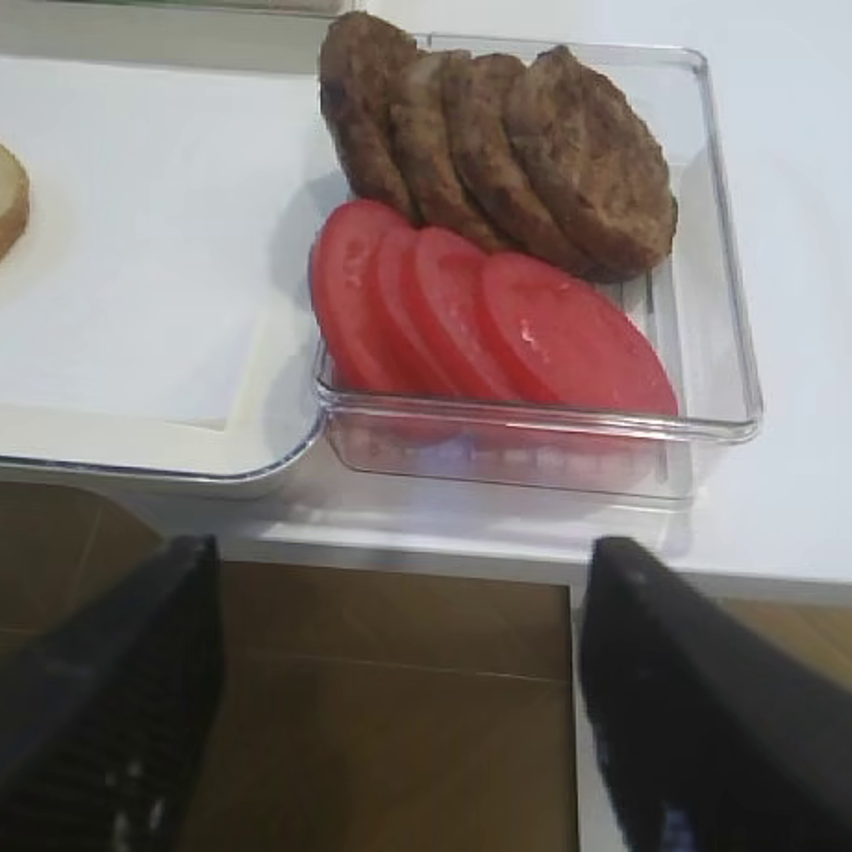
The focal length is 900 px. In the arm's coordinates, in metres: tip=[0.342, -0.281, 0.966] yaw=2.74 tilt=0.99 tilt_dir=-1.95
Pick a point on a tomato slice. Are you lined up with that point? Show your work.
Tomato slice: at (563, 341)
Going straight down, the gripper lands at: (423, 829)
Gap right in the image ≈ 0.050 m
Gap up in the image ≈ 0.142 m
Image right, in the arm's axes = (cos(yaw), sin(yaw)) = (cos(2.74), sin(2.74)) = (-0.920, 0.391)
Image up, in the arm's axes = (-sin(yaw), cos(yaw)) = (-0.391, -0.920)
Move = gap right × image right + gap up × image up = 0.050 × (-0.920, 0.391) + 0.142 × (-0.391, -0.920) = (-0.102, -0.111) m
Target = tip + move = (0.342, -0.281) + (-0.102, -0.111) = (0.240, -0.392) m
Distance to move = √((-0.102)² + (-0.111)²) = 0.151 m
Lined up (within 0.02 m)? 0.151 ≥ 0.02, so no
